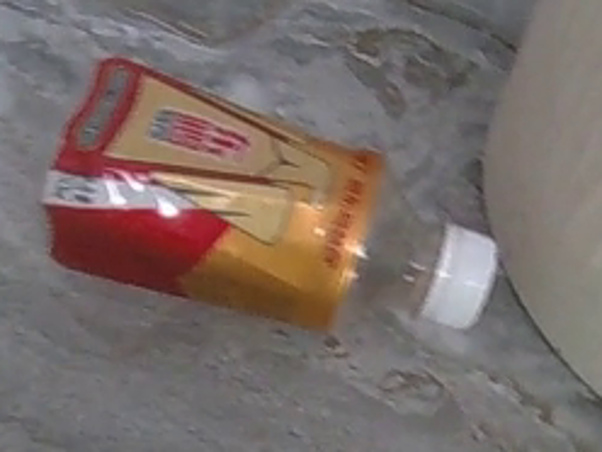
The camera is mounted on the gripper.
Which direction must the orange-red bottle be moved, horizontally, to be centred in the photograph?
Right
Is the orange-red bottle less than 3 centimetres in width?
No
